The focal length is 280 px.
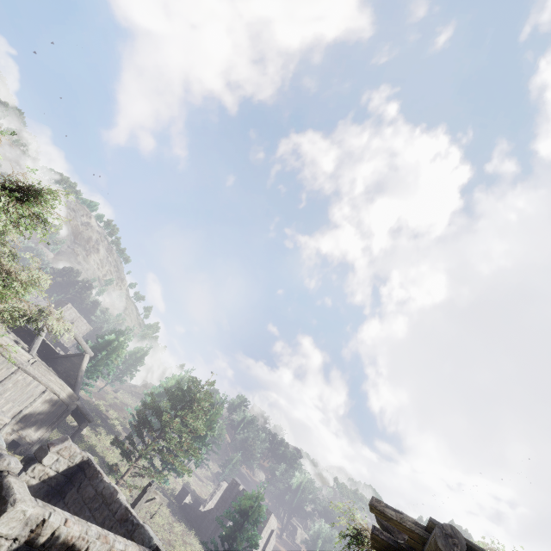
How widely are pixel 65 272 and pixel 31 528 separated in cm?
8899

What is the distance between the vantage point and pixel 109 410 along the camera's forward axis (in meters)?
44.6

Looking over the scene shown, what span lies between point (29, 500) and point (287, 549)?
7271 centimetres

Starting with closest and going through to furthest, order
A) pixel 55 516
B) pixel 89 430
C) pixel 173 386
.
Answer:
pixel 55 516 < pixel 89 430 < pixel 173 386

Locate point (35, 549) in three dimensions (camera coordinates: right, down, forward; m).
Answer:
(-4.12, 4.72, 4.74)

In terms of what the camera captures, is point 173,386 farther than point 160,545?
Yes

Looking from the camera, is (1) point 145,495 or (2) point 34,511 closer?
(2) point 34,511

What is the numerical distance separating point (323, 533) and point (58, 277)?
277 feet

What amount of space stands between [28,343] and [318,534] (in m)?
58.1

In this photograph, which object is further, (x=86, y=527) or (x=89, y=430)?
(x=89, y=430)

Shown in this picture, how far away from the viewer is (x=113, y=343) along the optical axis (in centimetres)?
3228

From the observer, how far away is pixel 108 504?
30.0ft

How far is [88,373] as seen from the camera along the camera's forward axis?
29234mm

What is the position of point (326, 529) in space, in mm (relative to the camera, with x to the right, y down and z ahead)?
(9448, 46763, 50812)

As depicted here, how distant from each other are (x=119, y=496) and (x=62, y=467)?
2570mm

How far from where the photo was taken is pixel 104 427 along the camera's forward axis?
37469 millimetres

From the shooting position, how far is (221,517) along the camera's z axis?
31.1 m

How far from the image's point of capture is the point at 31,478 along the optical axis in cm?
927

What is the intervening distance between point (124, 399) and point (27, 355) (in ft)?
195

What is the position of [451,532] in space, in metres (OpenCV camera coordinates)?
(1.98, 2.89, 3.10)

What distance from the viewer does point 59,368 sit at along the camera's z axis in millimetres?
23656

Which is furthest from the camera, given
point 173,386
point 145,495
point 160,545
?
point 173,386

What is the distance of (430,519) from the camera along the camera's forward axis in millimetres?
3377
